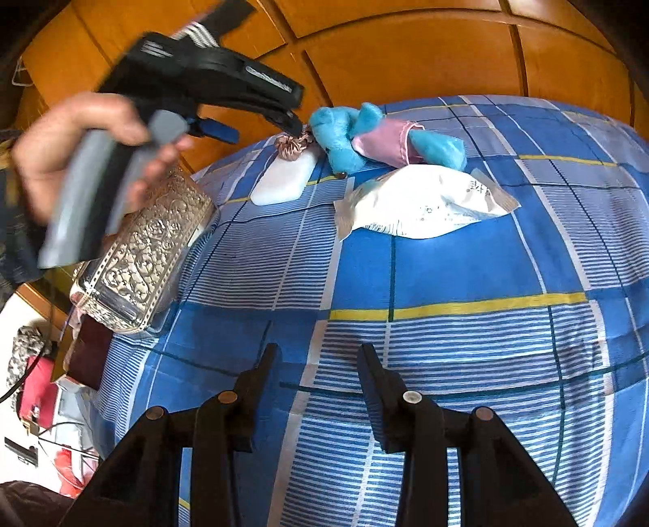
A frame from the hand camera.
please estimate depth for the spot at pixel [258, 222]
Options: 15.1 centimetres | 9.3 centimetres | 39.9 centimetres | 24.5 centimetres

24.5 centimetres

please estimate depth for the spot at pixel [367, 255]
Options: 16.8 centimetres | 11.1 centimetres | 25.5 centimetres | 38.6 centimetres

16.8 centimetres

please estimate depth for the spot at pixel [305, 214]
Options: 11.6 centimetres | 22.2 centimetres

22.2 centimetres

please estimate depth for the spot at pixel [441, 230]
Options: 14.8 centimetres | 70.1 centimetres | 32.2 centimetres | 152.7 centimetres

14.8 centimetres

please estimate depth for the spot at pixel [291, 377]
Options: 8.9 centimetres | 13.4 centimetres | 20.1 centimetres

13.4 centimetres

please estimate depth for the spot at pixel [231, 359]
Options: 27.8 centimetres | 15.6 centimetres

15.6 centimetres

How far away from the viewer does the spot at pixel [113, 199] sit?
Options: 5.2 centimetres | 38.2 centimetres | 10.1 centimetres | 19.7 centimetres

10.1 centimetres

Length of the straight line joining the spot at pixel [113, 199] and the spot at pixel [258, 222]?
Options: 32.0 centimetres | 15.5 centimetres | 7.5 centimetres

15.5 centimetres

